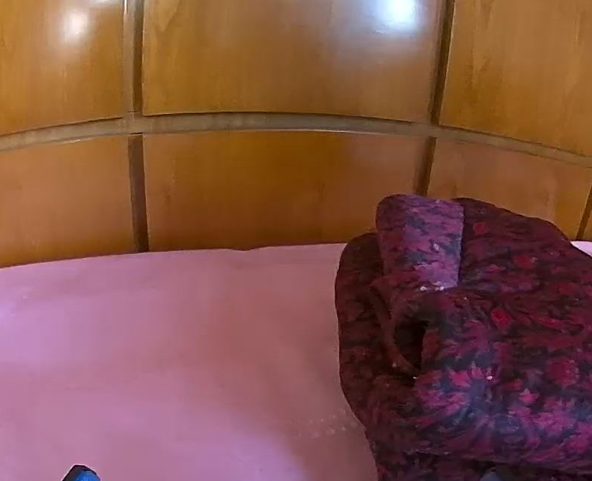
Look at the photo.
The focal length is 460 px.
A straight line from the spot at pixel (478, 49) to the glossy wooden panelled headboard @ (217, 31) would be 35.3 cm long.
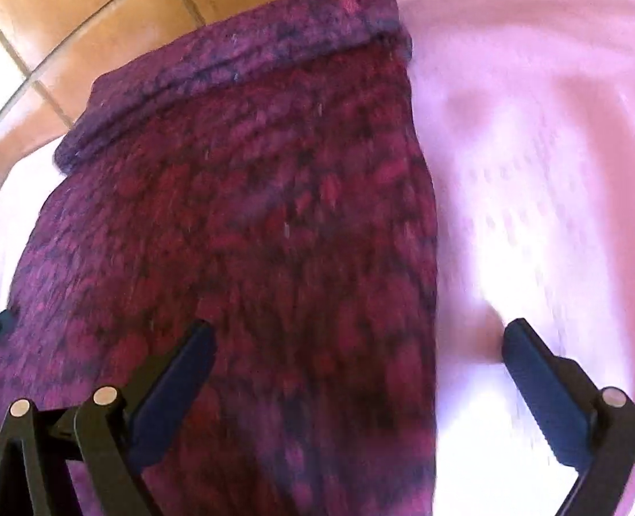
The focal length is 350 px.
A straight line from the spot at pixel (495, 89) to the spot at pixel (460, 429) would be 17.8 cm long.
